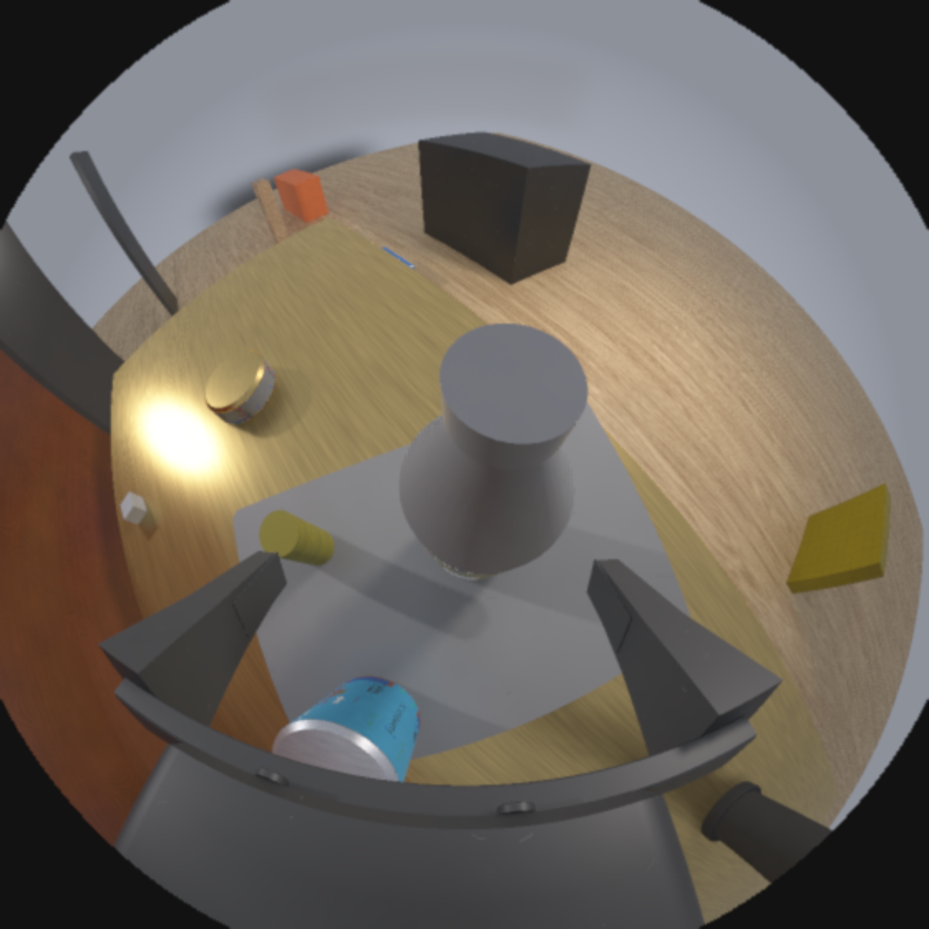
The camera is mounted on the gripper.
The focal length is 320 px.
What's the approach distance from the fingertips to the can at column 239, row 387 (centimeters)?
20.9 centimeters

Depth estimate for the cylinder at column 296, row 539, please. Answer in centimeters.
19.0 centimeters

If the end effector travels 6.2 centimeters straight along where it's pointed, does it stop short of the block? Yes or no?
Yes

